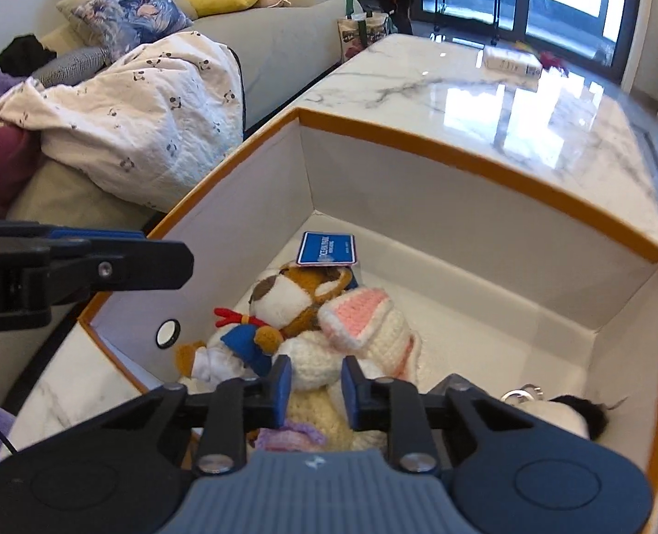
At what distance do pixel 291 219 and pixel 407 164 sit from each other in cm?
11.8

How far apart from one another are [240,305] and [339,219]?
0.398 ft

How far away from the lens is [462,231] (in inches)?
9.88

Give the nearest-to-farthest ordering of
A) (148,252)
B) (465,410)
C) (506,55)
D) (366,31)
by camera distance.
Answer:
1. (465,410)
2. (148,252)
3. (506,55)
4. (366,31)

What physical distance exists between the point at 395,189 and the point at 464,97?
1.163ft

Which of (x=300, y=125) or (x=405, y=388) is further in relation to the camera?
(x=300, y=125)

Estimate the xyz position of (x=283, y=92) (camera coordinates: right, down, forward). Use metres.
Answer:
(-0.147, -0.585, 1.048)

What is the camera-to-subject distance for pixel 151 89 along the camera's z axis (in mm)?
605

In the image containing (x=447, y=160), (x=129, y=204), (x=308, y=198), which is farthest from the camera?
(x=129, y=204)

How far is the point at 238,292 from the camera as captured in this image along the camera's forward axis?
0.277 meters

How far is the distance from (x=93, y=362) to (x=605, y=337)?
1.483 ft

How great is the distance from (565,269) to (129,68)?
880 millimetres

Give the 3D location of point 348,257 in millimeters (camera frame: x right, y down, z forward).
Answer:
(13, -6, 226)

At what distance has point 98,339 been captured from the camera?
0.145m

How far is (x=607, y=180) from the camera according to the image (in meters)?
0.352

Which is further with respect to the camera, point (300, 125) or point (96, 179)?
point (96, 179)

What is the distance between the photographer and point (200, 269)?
0.226m

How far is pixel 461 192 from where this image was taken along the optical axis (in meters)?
0.226

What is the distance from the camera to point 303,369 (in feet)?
0.557

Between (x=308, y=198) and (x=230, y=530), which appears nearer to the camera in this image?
(x=230, y=530)

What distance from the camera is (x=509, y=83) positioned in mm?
520

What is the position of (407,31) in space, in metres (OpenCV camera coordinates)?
(0.441, -1.316, 1.564)

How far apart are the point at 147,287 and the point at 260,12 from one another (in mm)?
1301
